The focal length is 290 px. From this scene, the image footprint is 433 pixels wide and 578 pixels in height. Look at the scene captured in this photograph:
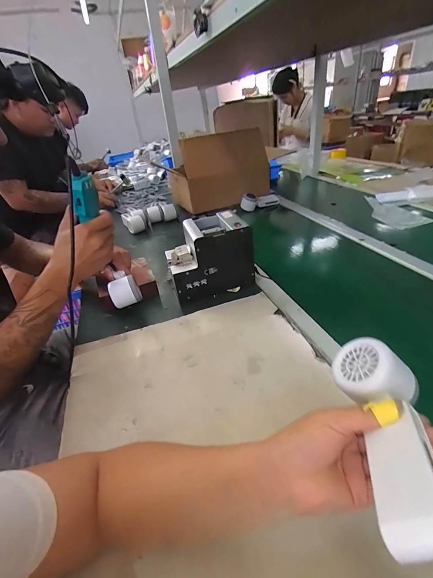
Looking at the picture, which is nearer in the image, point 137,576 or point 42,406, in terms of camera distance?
point 137,576

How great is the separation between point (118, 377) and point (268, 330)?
27.4 centimetres

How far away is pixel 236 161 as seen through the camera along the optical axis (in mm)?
1090

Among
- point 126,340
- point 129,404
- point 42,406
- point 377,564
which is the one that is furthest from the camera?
point 42,406

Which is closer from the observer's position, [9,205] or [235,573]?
[235,573]

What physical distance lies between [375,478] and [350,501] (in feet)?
0.134

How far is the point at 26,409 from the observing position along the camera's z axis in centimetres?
61.6

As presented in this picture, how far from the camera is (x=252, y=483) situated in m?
0.225

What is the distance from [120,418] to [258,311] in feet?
1.027

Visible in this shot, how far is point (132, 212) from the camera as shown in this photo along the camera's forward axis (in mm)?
1095

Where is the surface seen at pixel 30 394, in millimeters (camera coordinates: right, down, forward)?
(-404, 228, 629)

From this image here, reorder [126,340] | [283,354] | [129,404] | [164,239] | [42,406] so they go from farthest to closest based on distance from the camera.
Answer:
1. [164,239]
2. [42,406]
3. [126,340]
4. [283,354]
5. [129,404]

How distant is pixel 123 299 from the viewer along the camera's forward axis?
23.55 inches

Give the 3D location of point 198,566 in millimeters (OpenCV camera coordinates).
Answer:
(-17, 263, 274)

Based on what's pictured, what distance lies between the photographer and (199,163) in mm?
1035

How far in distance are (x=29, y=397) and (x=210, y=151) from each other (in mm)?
896

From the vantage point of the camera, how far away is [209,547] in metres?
0.283

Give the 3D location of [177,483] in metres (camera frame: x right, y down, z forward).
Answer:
(-0.032, 0.161, 0.240)

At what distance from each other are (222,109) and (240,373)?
1.839 metres

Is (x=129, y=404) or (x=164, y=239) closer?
(x=129, y=404)

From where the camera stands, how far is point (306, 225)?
5.542 feet

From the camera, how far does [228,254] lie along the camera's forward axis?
614 millimetres

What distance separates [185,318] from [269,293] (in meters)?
0.186
